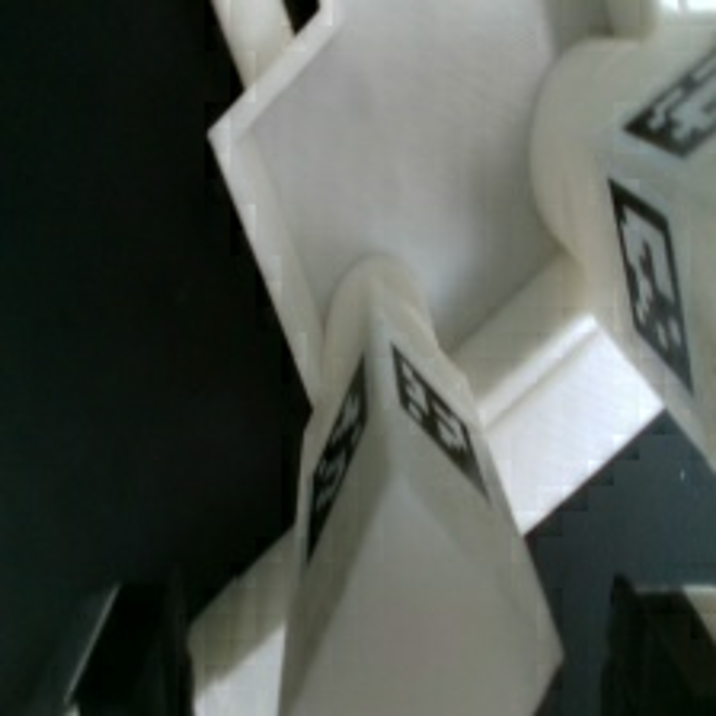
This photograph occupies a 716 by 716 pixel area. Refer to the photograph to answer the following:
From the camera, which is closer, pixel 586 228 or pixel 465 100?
pixel 586 228

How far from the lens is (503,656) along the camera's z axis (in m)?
0.072

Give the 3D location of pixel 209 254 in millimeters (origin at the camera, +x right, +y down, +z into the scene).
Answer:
(-46, -16, 151)

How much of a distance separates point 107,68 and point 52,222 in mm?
31

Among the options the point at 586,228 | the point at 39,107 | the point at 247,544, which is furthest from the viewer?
the point at 247,544

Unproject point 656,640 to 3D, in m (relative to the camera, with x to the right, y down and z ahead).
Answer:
(0.041, 0.023, 0.071)

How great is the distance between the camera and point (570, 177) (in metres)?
0.122

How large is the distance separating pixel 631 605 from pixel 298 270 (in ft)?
0.327

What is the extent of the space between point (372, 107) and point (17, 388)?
0.119 m

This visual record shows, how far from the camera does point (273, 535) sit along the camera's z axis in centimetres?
16.9

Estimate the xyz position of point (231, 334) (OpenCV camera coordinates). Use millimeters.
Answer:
(-41, -3, 156)

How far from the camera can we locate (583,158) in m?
0.113

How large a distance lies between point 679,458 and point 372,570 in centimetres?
14.5

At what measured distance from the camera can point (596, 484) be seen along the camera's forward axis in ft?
0.559

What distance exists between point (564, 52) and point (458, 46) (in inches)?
1.16

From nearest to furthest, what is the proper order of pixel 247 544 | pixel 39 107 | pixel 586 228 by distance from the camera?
pixel 586 228
pixel 39 107
pixel 247 544

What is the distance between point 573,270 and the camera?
5.57 inches

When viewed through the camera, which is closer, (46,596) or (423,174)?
(423,174)

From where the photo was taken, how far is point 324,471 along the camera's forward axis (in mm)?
100

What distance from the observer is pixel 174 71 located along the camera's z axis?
0.461 ft

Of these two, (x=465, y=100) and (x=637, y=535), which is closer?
(x=465, y=100)

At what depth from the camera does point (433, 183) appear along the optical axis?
0.148 metres
